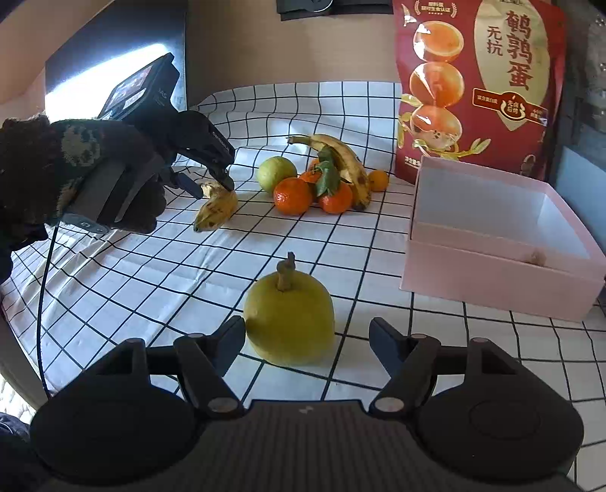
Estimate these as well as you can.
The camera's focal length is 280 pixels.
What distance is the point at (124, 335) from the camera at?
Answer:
20.3 cm
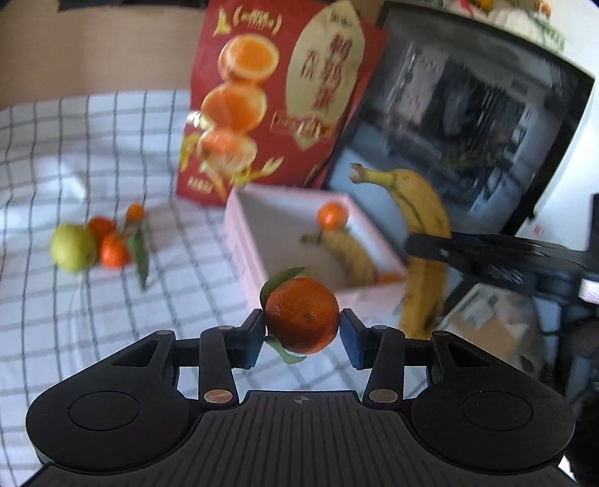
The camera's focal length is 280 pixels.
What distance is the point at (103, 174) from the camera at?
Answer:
32.0 cm
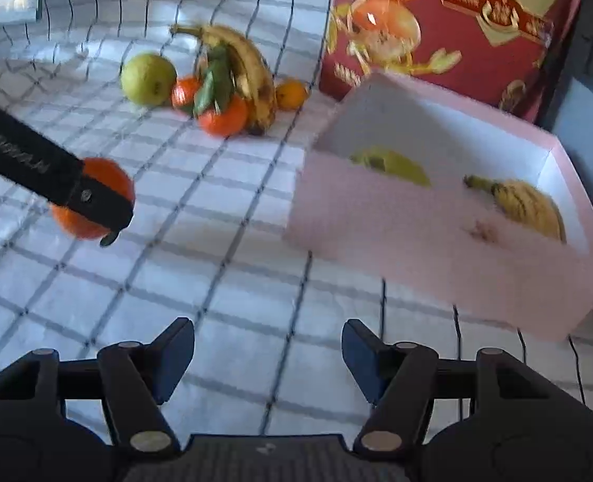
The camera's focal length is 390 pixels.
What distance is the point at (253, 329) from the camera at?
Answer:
19.5 cm
